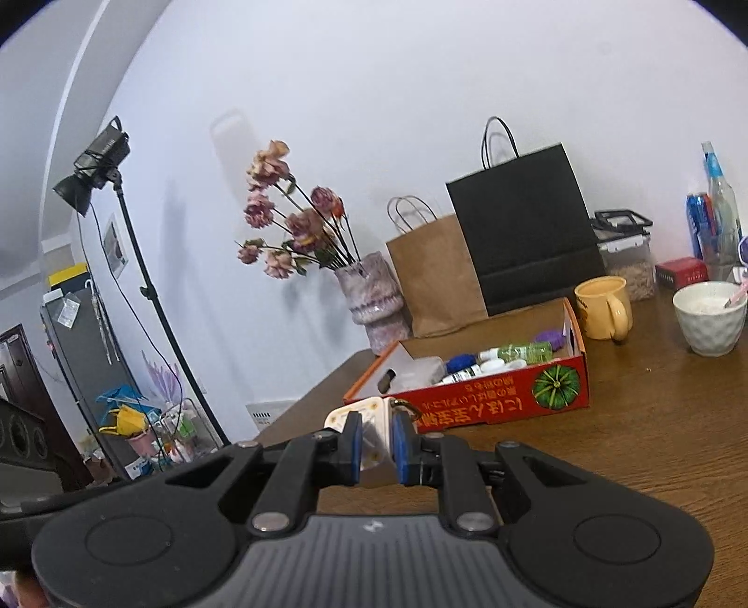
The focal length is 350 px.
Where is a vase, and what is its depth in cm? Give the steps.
Pixel: (370, 288)
Opposite edges: (352, 314), (401, 292)
Apparent size = √((401 − 352)² + (314 − 292)²) = 54 px
Physical size ≈ 13.0 cm
Depth = focal length × physical size ÷ apparent size = 350 × 13.0 ÷ 54 = 84.3 cm
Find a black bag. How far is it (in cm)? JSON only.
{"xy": [531, 239], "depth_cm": 59.1}
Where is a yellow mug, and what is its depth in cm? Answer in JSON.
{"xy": [603, 300], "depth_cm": 44.7}
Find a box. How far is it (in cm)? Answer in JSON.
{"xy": [554, 387], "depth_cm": 35.8}
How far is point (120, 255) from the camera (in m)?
1.68
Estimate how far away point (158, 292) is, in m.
1.57
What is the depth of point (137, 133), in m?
1.20
